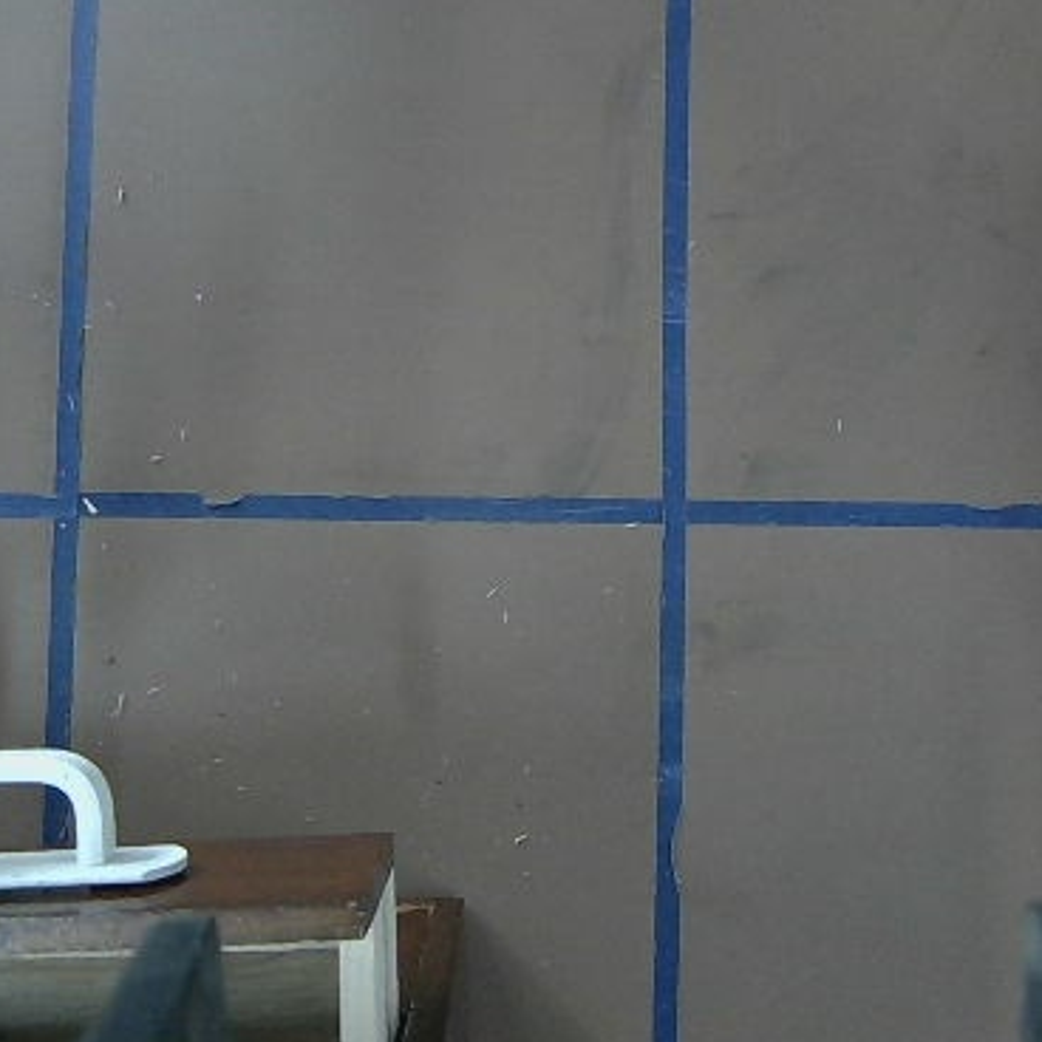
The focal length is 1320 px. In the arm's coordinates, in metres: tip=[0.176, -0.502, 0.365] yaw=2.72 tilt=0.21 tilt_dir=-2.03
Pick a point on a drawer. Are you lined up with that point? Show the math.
Drawer: at (32, 978)
Spot straight below the gripper: (550, 710)
Error right in the image ≈ -0.143 m
Error up in the image ≈ -0.054 m
Image right, in the arm's axes = (cos(yaw), sin(yaw)) = (cos(2.72), sin(2.72)) = (-0.912, 0.409)
Image up, in the arm's axes = (-sin(yaw), cos(yaw)) = (-0.409, -0.912)
Move = error right × image right + error up × image up = -0.143 × (-0.912, 0.409) + (-0.054) × (-0.409, -0.912) = (0.153, -0.009) m
New position = tip + move = (0.176, -0.502) + (0.153, -0.009) = (0.329, -0.511) m
Length of the move = √(0.153² + (-0.009)²) = 0.153 m
Lined up (within 0.02 m)? 0.153 ≥ 0.02, so no
